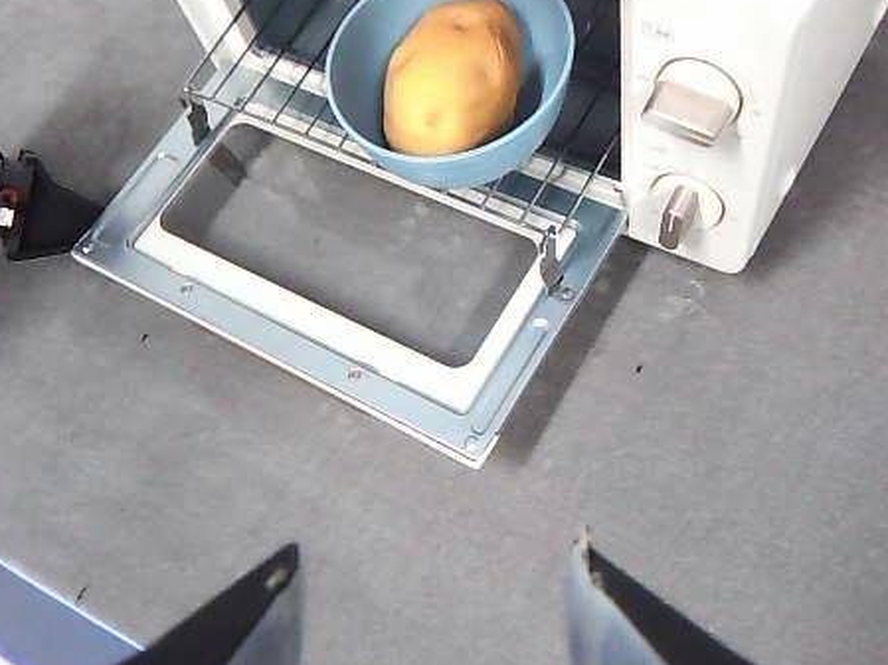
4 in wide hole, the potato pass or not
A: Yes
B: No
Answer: A
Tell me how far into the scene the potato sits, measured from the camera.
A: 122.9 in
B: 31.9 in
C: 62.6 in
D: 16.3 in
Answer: D
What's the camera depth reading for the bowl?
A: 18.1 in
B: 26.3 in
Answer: A
